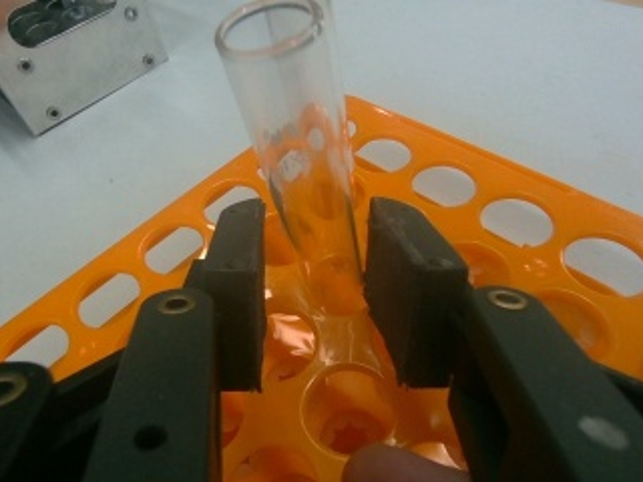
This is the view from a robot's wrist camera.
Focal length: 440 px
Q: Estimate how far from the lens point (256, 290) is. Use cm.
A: Roughly 7.5 cm
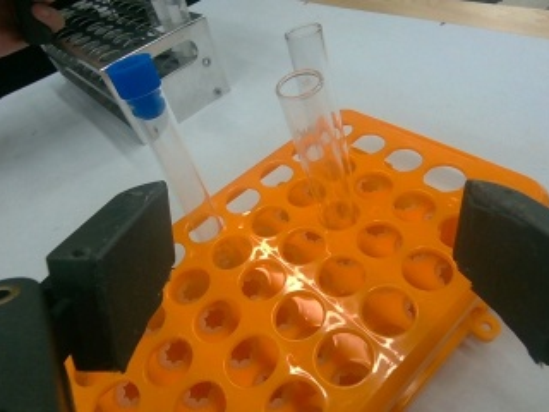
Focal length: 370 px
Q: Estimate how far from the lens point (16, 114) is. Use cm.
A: Roughly 45.3 cm
